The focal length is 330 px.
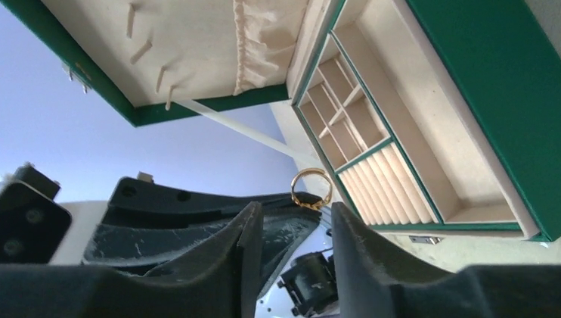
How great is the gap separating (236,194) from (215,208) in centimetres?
59.1

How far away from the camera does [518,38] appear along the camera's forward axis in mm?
151

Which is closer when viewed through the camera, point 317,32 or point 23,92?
point 317,32

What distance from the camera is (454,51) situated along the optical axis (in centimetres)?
14.6

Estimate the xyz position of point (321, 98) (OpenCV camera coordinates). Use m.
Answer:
(0.040, -0.058, 0.318)

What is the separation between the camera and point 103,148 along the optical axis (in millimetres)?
693

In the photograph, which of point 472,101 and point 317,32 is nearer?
point 472,101

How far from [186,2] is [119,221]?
14.0 cm

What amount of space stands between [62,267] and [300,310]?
483 mm

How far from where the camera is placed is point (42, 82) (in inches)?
25.85

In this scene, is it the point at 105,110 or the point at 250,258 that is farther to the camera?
the point at 105,110

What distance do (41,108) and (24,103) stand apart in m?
0.029

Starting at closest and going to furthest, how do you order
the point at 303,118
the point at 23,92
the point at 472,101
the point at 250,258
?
1. the point at 250,258
2. the point at 472,101
3. the point at 303,118
4. the point at 23,92

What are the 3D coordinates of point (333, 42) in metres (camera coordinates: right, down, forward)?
(0.039, -0.083, 0.238)

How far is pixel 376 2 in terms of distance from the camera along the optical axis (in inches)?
7.74

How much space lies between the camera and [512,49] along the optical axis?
0.490 feet

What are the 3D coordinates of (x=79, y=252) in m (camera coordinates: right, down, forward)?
(-0.113, 0.053, 0.188)

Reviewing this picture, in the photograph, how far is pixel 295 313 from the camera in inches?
18.52

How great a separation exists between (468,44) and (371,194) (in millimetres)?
171

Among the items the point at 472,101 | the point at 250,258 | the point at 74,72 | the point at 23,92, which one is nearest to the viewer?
the point at 250,258

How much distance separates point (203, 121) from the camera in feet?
2.401

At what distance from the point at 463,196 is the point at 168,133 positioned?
632 millimetres

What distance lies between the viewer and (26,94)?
652mm
